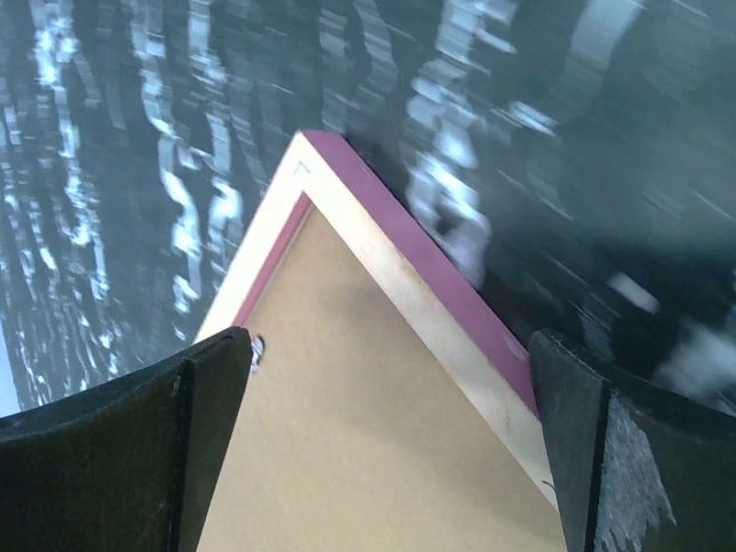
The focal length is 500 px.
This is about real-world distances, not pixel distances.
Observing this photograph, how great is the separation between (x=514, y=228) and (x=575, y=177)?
24 mm

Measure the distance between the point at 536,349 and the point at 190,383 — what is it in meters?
0.09

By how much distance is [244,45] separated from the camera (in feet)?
0.73

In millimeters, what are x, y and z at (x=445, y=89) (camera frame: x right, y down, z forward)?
(25, -60, 160)

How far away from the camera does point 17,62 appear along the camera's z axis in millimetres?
403

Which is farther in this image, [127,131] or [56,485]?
[127,131]

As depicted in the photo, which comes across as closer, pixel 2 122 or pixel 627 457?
pixel 627 457

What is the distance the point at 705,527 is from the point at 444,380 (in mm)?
115

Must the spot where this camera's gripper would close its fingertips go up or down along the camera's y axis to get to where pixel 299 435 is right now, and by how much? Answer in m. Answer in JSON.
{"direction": "down", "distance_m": 0.056}

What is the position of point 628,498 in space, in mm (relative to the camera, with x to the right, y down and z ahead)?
(44, 38, 80)

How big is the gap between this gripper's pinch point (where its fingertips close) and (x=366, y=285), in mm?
44

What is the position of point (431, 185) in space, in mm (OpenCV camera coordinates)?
(22, -31, 170)

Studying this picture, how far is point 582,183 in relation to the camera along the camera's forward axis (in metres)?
0.14

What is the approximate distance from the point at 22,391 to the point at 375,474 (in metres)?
0.54

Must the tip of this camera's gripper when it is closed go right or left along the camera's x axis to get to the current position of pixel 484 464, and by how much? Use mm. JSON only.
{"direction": "right", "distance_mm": 35}

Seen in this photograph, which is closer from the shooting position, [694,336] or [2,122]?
[694,336]

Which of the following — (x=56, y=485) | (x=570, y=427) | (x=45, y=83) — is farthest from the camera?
(x=45, y=83)

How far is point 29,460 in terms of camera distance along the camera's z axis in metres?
0.07

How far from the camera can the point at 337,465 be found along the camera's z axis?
0.22 meters

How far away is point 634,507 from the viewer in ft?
0.26

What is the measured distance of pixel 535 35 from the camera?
137 millimetres

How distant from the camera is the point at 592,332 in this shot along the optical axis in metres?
0.14

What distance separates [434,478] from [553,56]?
0.15 meters

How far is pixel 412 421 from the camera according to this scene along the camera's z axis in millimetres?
187

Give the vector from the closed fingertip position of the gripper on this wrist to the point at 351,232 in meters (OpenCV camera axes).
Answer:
(-0.011, -0.034, 0.025)

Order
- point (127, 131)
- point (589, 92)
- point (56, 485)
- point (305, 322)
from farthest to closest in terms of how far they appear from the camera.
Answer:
point (127, 131), point (305, 322), point (589, 92), point (56, 485)

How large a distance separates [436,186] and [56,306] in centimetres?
40.8
